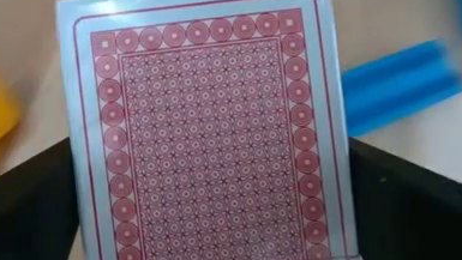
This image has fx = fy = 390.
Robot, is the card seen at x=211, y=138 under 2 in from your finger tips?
Yes
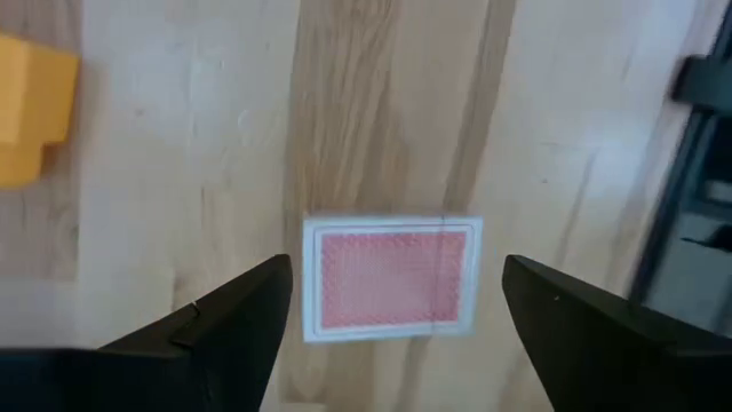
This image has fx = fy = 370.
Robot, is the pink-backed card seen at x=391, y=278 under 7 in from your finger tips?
Yes
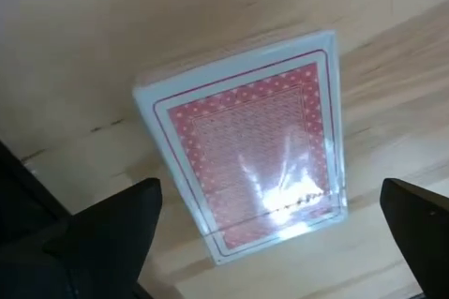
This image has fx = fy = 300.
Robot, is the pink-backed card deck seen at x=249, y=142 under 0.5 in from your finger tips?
No
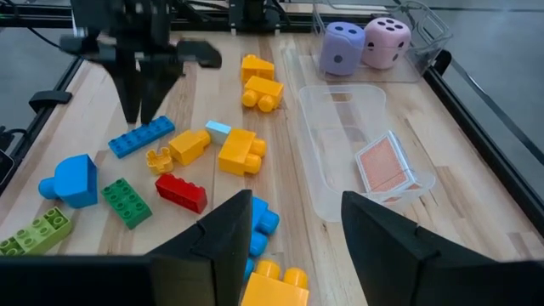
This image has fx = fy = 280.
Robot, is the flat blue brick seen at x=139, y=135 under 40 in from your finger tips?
Yes
